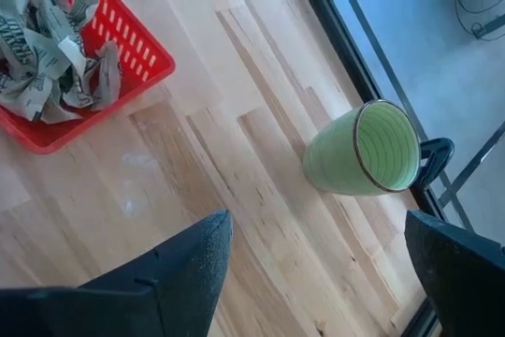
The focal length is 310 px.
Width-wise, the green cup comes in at 9.7 centimeters.
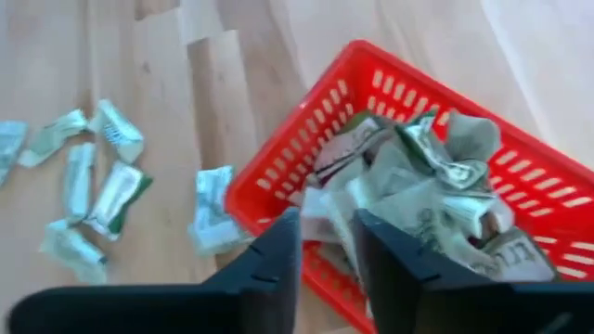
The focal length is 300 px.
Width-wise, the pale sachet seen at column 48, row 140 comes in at 2.0 centimeters.
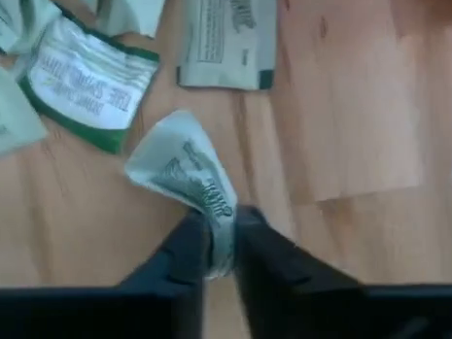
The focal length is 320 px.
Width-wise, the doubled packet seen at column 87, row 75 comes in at 3.9 centimeters.
